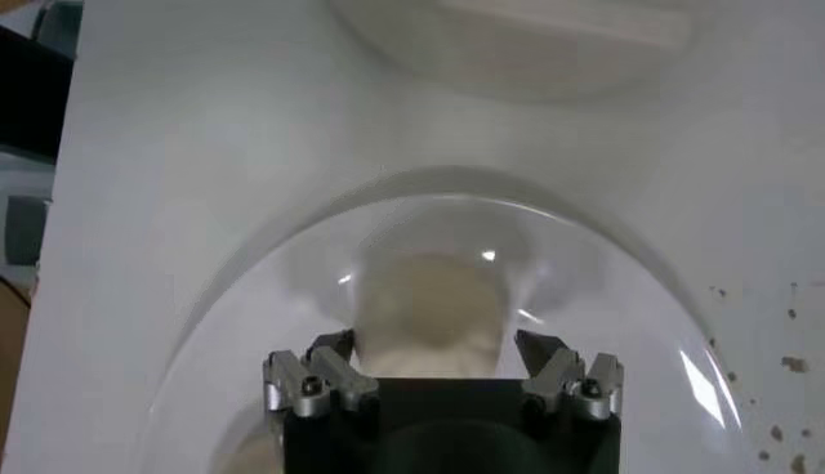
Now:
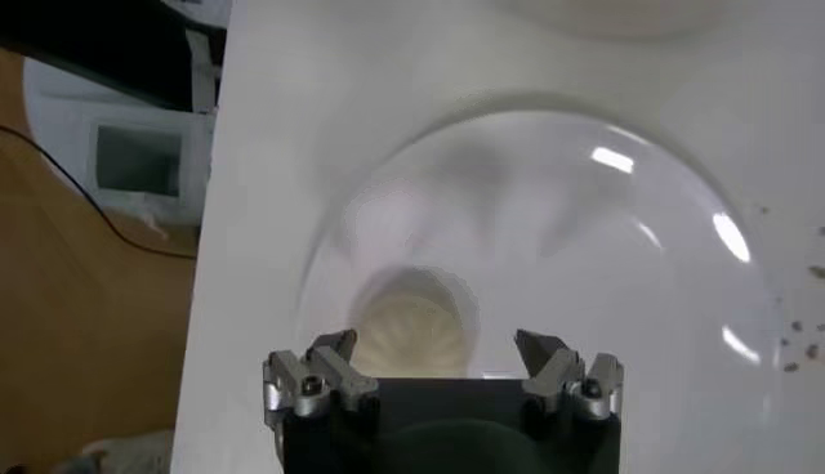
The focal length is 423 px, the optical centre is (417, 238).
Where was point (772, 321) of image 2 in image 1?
[746, 431]
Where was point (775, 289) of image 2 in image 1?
[745, 388]
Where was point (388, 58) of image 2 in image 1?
[264, 132]
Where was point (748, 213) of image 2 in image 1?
[703, 296]
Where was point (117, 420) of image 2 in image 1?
out of view
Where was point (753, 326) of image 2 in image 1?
[724, 439]
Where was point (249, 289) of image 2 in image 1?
[87, 431]
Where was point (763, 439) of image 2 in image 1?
out of view
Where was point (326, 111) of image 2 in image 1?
[189, 199]
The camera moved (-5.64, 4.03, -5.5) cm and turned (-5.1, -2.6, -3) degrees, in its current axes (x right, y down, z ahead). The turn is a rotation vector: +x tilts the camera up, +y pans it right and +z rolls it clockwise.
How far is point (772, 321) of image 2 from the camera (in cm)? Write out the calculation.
In image 1: (746, 431)
Lens distortion: small
Corrected for the turn = (746, 431) rotated by (5.1, 2.6, 3) degrees = (755, 410)
Disparity in y = 410 - 321 = 89 px
Pixels from centre = 410 - 238 = 172 px
Depth = (focal length * move down - pixels from centre * move ahead) / disparity = (423 * 4.03 - 172 * (-5.5)) / 89 = (1704.69 - (-946)) / 89 = 2650.69 / 89 = 29.8 cm
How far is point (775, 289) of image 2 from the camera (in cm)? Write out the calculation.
In image 1: (745, 388)
Lens distortion: small
Corrected for the turn = (745, 388) rotated by (5.1, 2.6, 3) degrees = (759, 369)
Disparity in y = 369 - 289 = 80 px
Pixels from centre = 369 - 238 = 131 px
Depth = (focal length * move down - pixels from centre * move ahead) / disparity = (423 * 4.03 - 131 * (-5.5)) / 80 = (1704.69 - (-720.5)) / 80 = 2425.19 / 80 = 30.3 cm
